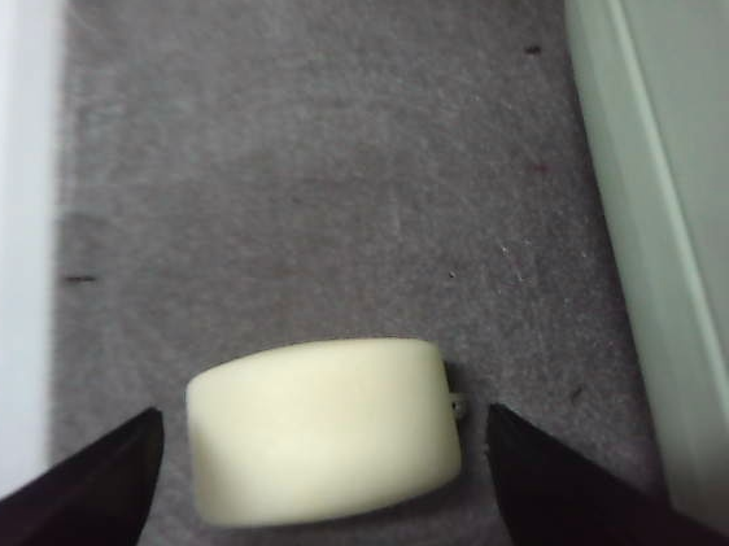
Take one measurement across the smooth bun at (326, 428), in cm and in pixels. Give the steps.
Physical size ≈ 3.6 cm
Edges: (318, 341), (335, 518)
Size in pixels = √((335 - 318)² + (518 - 341)²) = 178 px
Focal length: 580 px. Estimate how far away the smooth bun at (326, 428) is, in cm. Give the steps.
Distance from the camera = focal length × physical size / size in pixels = 580 × 3.6 / 178 = 11.7 cm
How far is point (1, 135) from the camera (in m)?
0.183
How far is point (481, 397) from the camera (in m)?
0.159
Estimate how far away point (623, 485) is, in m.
0.088
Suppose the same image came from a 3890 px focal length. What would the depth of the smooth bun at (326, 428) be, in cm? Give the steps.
Distance from the camera = focal length × physical size / size in pixels = 3890 × 3.6 / 178 = 78.7 cm
